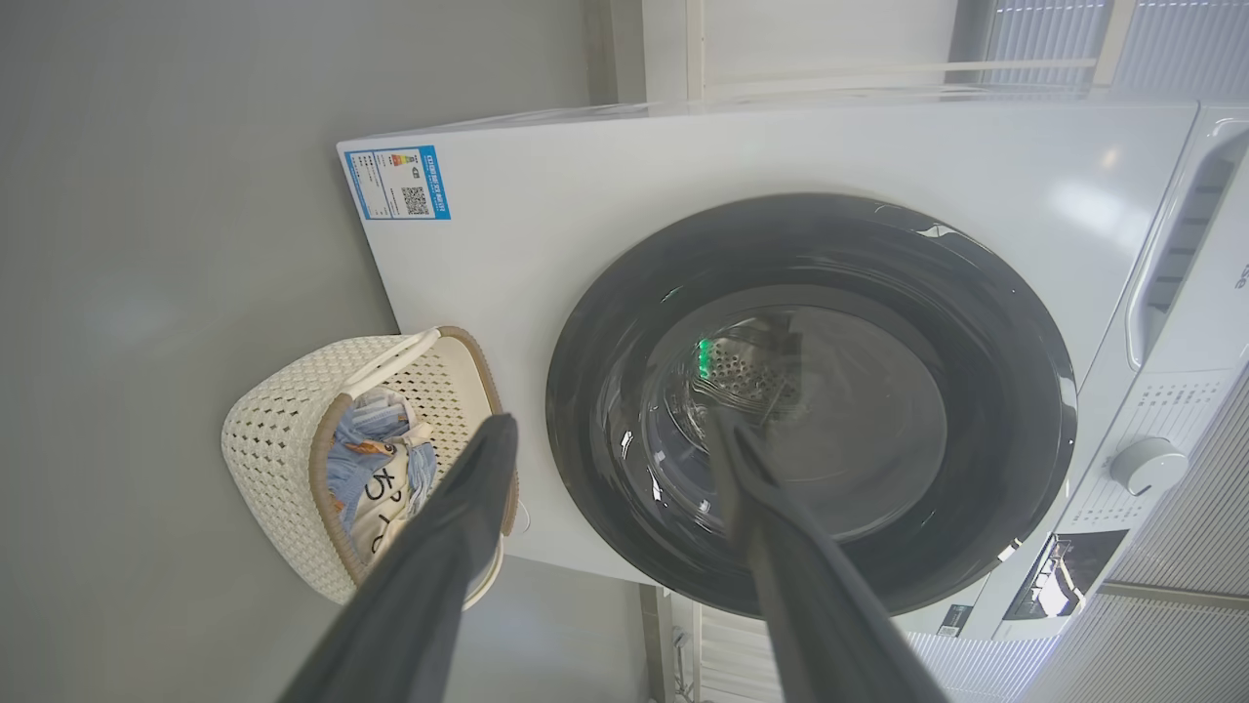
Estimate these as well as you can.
- how far and which way, in camera directions (left/right, up/down, forward/back), is the blue label sticker @ column 396, row 177 from the basket @ column 279, row 476? Give it in mm. Count right and up and forward as positive. Format: JSON
- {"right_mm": 47, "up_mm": 249, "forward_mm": 86}
- Measured against the washing machine @ column 921, row 271, does the basket @ column 279, row 476 sit left or right in the frame? Format: JSON
- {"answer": "left"}
- Is the blue label sticker narrow enough to fit between gripper fingers that open to 40 mm? Format: JSON
- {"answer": false}
- Say whether the basket @ column 279, row 476 appears up or down from the washing machine @ column 921, row 271 in the image. Format: JSON
- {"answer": "down"}
